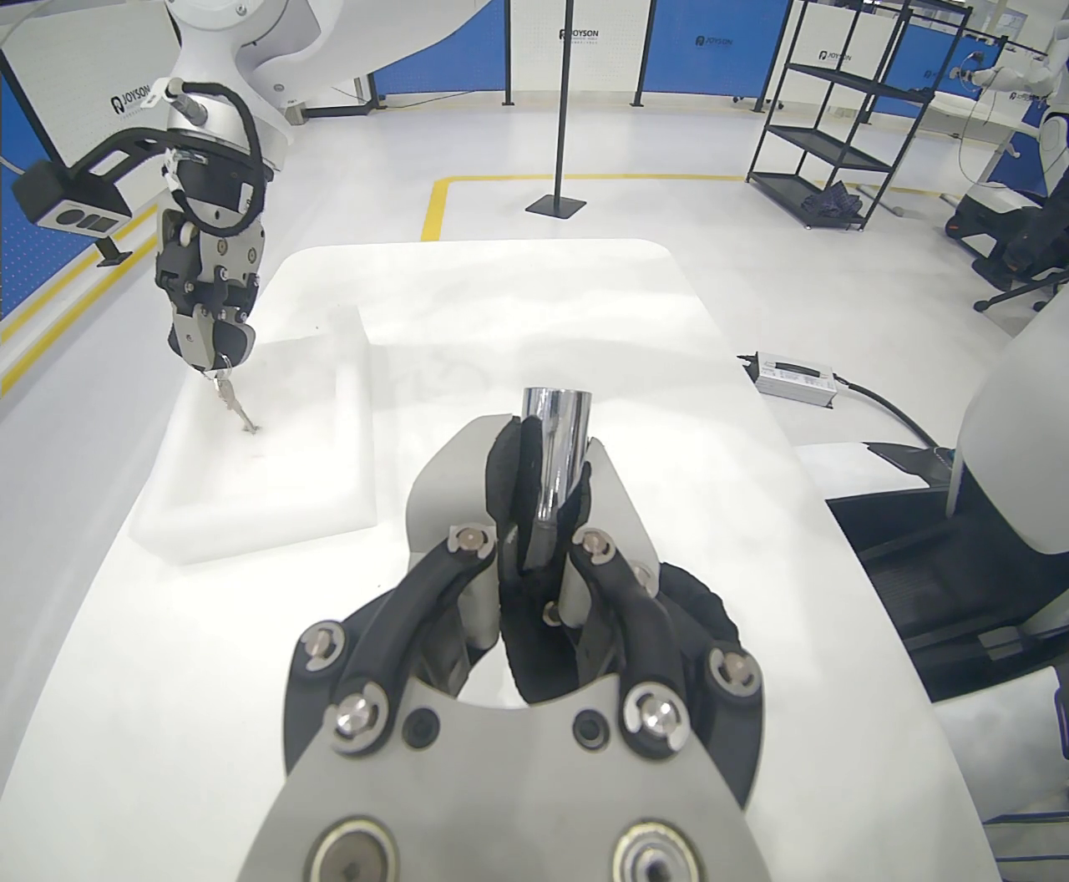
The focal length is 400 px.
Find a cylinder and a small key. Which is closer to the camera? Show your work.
Cylinder: at (562, 412), depth ≈ 10.9 cm
Small key: at (224, 387), depth ≈ 32.5 cm
Depths: 10.9 < 32.5
Closer to the camera: cylinder
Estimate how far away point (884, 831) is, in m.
0.194
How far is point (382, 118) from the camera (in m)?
3.920
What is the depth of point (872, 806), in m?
0.203
